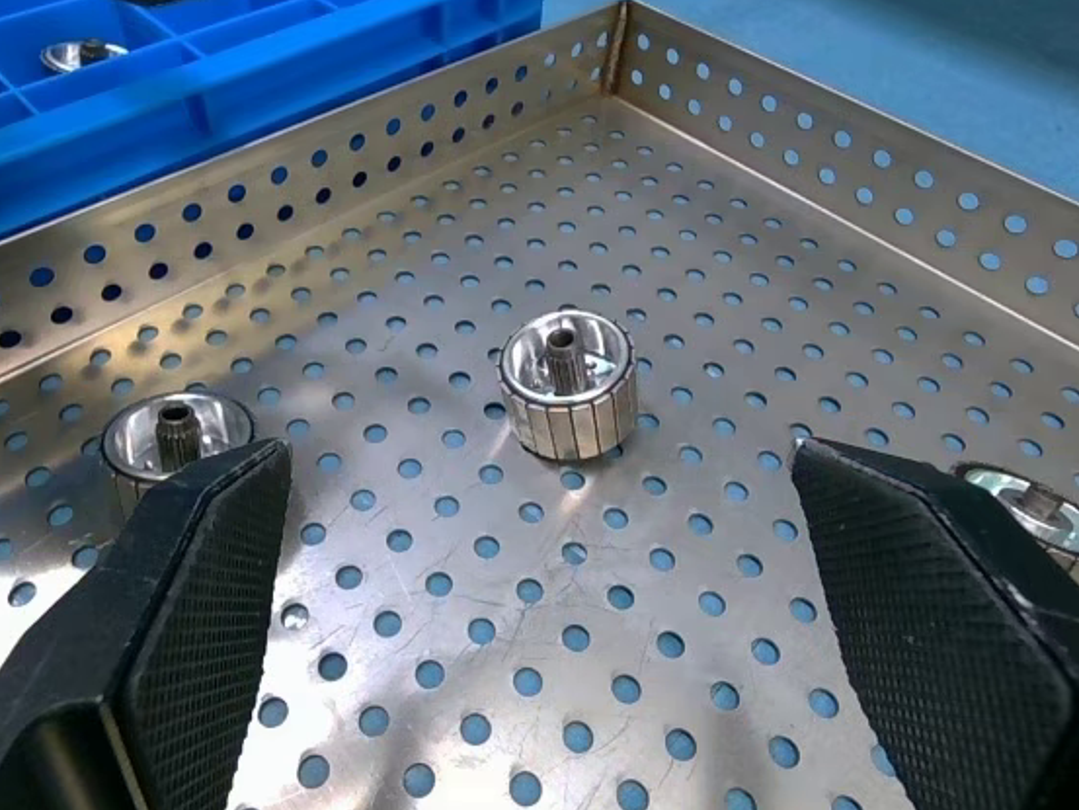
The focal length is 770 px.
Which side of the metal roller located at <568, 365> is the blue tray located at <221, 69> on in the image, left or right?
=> Left.
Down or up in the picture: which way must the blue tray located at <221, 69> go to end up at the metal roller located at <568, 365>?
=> Down.
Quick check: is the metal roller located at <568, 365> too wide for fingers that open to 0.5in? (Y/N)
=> Y.
